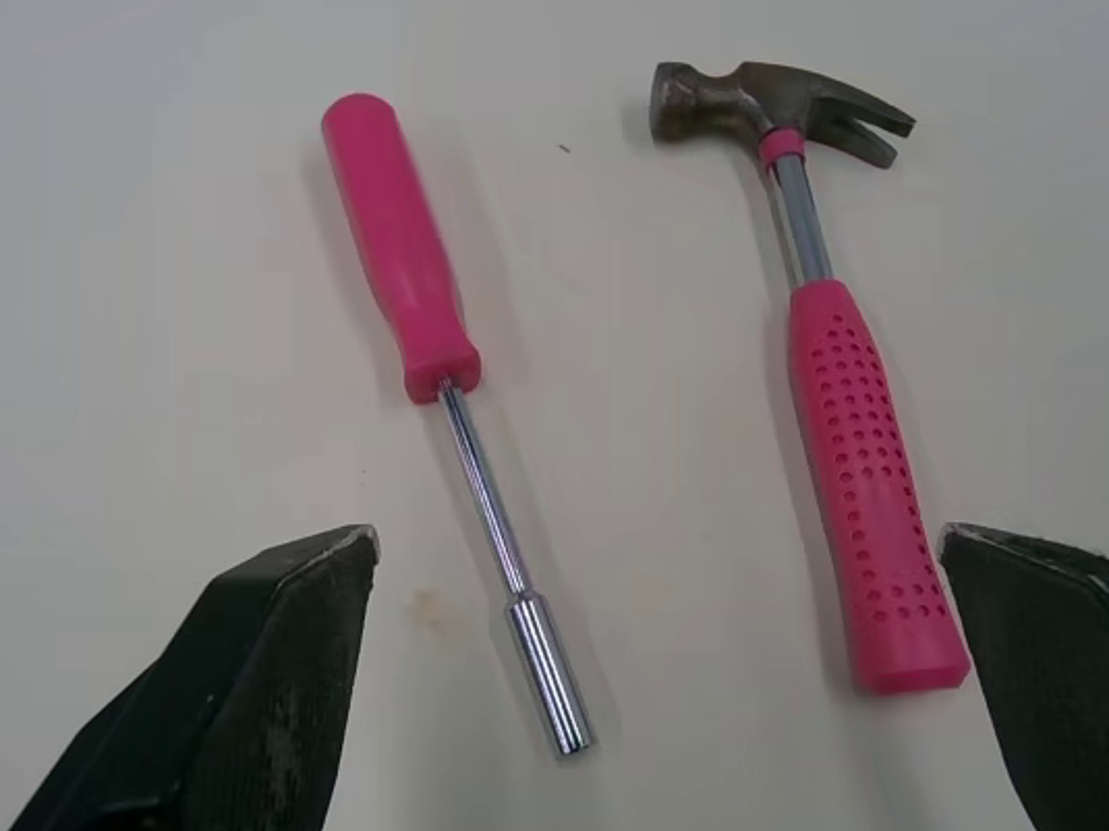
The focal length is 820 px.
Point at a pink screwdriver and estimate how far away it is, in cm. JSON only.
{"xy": [403, 251], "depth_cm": 18.8}
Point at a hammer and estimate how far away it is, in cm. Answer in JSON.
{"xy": [765, 106], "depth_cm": 22.8}
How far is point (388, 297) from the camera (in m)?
0.19
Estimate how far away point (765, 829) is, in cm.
16.9
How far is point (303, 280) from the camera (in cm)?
21.1
